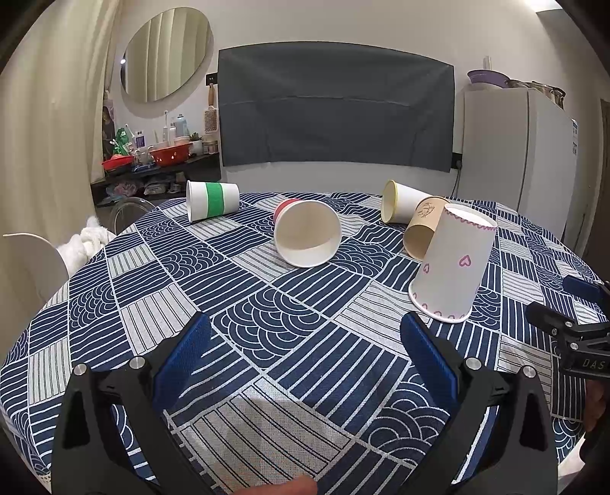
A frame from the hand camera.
In the camera image, which way does the gripper travel when it goes straight from the red-rimmed cup at (x=308, y=227) over to the brown cup at (x=422, y=225): left or right?
Answer:
right
To crop away whatever lies beyond the brown cup at (x=422, y=225), on the side opposite the red-rimmed cup at (x=308, y=227), which edge of the image would you trim, left or right?
Answer:
right
